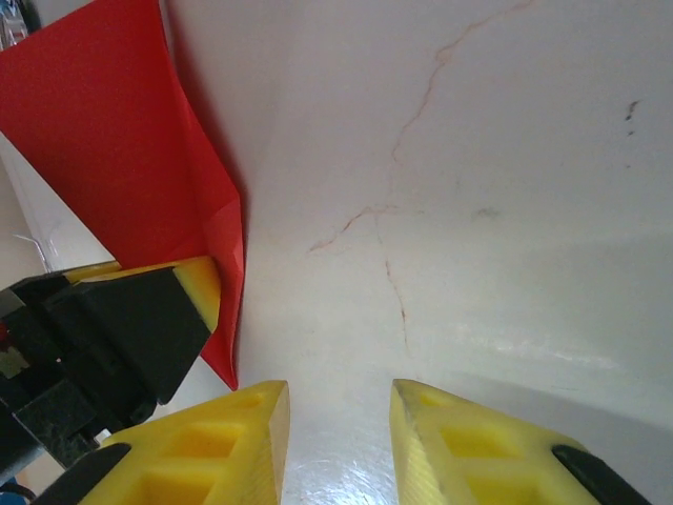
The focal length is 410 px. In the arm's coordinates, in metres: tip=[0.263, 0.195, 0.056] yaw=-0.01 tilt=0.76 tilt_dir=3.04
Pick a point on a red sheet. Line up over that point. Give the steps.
Red sheet: pixel (97, 110)
Spot straight below the gripper: (443, 322)
Offset right in the image: about -0.153 m
Offset up in the image: about 0.054 m
Image right, in the arm's axes = (cos(yaw), sin(yaw)) = (cos(-0.01), sin(-0.01)) = (1.000, -0.010)
Image up, in the arm's axes = (-sin(yaw), cos(yaw)) = (0.010, 1.000)
Move = offset right * image right + offset up * image up = -0.153 * (1.000, -0.010) + 0.054 * (0.010, 1.000) = (-0.152, 0.056) m
Goal = tip + move = (0.263, 0.195) + (-0.152, 0.056) = (0.111, 0.251) m
Distance to move = sqrt((-0.152)^2 + 0.056^2) = 0.162 m
Lined up to begin with (within 0.02 m)? 0.162 >= 0.02, so no
